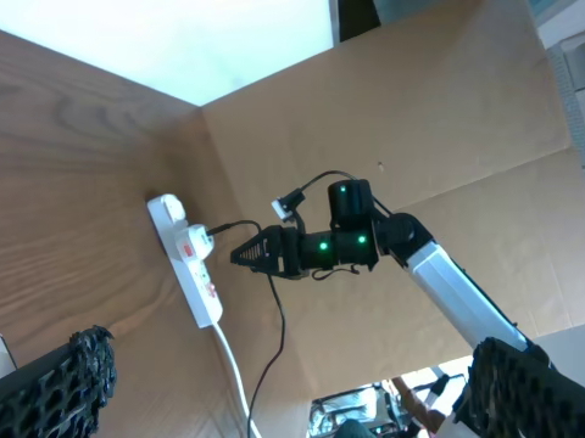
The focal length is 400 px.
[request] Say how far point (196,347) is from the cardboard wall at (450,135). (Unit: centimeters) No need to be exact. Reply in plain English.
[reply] I get 70 centimeters.
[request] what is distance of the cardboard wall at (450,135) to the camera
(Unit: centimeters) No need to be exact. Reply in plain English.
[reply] 89 centimeters, roughly.
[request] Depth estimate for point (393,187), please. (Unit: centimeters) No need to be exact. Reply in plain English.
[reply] 94 centimeters or so.
